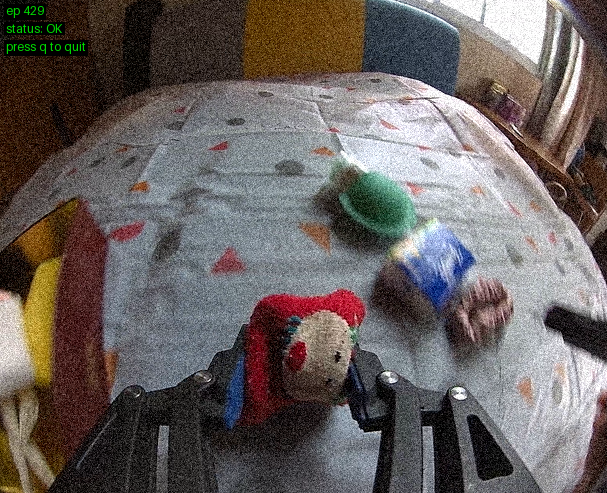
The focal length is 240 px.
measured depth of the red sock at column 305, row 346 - 0.081m
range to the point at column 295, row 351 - 0.080m
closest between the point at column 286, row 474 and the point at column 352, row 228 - The point at column 286, row 474
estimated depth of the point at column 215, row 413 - 0.056m
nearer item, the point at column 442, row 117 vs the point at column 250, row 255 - The point at column 250, row 255
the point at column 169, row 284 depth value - 0.151m
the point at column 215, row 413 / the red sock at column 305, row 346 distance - 0.039m
